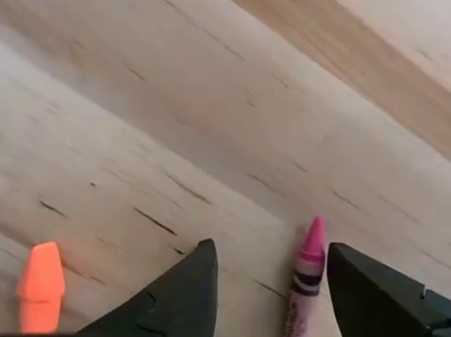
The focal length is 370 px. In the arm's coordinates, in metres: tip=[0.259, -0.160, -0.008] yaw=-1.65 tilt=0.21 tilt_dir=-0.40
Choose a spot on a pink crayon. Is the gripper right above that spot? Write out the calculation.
Pink crayon: pixel (296, 302)
Spot straight below the gripper: (277, 252)
Offset right in the image ≈ 0.006 m
Offset up in the image ≈ -0.017 m
Image right, in the arm's axes = (cos(yaw), sin(yaw)) = (cos(-1.65), sin(-1.65)) = (-0.079, -0.997)
Image up, in the arm's axes = (-sin(yaw), cos(yaw)) = (0.997, -0.079)
Move = offset right × image right + offset up × image up = 0.006 × (-0.079, -0.997) + (-0.017) × (0.997, -0.079) = (-0.017, -0.005) m
Target = tip + move = (0.259, -0.160) + (-0.017, -0.005) = (0.242, -0.165) m
Length of the move = √((-0.017)² + (-0.005)²) = 0.018 m
Lined up (within 0.02 m)? 0.018 < 0.02, so yes
